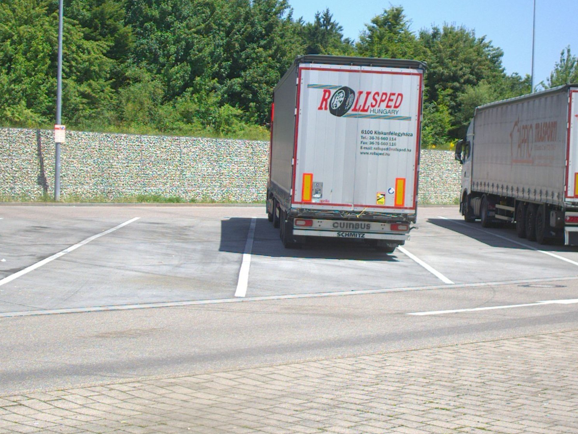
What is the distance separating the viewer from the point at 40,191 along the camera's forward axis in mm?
47700

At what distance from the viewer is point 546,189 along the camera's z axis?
35266 millimetres

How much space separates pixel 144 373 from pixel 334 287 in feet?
34.5

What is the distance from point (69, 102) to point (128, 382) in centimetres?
4268

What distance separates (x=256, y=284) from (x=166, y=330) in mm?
6679

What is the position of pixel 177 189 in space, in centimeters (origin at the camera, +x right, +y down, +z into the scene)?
(-436, -108, 5235)

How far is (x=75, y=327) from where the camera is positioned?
1452cm

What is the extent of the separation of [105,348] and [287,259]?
13.4 meters

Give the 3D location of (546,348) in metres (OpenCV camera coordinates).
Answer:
(2.29, 1.16, 11.91)

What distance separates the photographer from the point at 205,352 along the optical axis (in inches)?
482

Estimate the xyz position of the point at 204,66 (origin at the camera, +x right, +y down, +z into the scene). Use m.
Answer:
(-3.61, -6.41, 57.29)

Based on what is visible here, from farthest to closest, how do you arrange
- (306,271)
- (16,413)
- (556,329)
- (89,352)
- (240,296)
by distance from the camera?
(306,271) → (240,296) → (556,329) → (89,352) → (16,413)

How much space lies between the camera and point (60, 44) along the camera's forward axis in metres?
51.7

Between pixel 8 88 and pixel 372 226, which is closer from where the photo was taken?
pixel 372 226

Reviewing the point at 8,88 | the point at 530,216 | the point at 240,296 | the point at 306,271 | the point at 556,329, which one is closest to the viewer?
the point at 556,329

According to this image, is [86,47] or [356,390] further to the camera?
[86,47]

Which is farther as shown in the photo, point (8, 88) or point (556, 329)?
point (8, 88)

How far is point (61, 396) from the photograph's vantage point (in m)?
8.63

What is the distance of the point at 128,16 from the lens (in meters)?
56.1

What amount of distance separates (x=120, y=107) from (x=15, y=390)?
4584cm

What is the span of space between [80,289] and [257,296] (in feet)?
8.30

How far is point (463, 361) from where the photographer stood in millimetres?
11069

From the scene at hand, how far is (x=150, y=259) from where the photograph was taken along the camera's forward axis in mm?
24416
